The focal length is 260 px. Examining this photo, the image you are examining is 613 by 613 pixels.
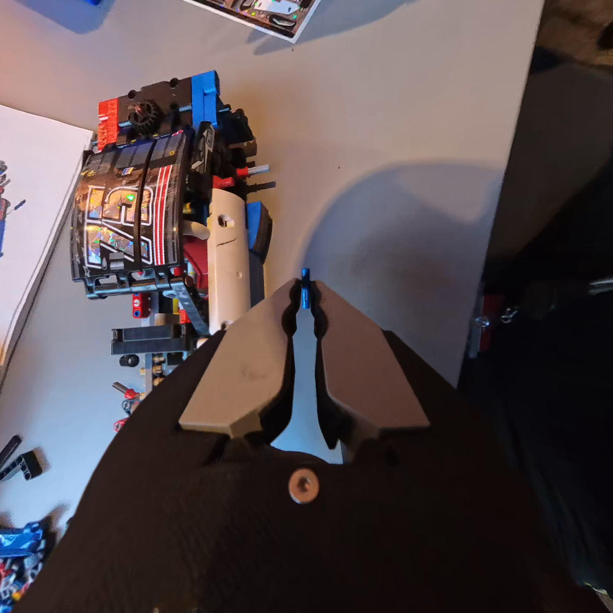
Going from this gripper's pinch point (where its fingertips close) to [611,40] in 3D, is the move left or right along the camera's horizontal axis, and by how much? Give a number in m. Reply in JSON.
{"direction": "right", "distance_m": 0.854}

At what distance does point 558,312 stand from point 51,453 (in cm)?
41.9

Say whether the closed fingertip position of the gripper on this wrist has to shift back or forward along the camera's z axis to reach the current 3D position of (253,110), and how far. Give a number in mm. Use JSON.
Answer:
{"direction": "forward", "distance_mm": 56}

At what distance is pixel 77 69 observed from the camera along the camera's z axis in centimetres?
25.1

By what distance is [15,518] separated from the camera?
22.5 centimetres

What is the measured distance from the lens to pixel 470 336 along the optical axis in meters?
0.167

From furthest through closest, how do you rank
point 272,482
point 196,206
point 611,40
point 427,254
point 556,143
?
point 611,40, point 556,143, point 427,254, point 196,206, point 272,482

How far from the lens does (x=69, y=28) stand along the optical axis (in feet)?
0.845

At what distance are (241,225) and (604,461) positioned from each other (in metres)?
0.284

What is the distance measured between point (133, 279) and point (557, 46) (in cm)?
130.6

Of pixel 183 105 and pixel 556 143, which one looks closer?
pixel 183 105

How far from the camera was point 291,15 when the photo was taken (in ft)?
0.680

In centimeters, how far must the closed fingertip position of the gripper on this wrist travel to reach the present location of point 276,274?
4.8

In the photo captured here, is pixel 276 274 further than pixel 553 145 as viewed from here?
No

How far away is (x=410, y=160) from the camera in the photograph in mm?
180

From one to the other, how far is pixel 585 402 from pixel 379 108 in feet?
0.815

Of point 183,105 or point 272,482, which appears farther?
point 183,105

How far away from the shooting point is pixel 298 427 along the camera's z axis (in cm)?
18.1

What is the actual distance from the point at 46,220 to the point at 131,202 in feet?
0.592

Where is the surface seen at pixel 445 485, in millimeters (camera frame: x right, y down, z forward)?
(29, 37, 53)

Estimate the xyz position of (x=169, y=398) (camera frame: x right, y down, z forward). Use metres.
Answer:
(-0.038, 0.025, 0.071)

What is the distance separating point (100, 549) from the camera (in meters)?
0.042

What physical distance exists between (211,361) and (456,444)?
0.071 meters

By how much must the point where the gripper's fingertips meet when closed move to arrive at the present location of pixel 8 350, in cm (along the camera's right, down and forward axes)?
(-27.4, 5.6, 8.4)

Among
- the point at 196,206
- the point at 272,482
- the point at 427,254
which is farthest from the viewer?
the point at 427,254

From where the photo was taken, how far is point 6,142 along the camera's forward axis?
260 mm

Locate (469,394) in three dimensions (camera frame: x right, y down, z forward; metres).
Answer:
(0.151, 0.081, 0.238)
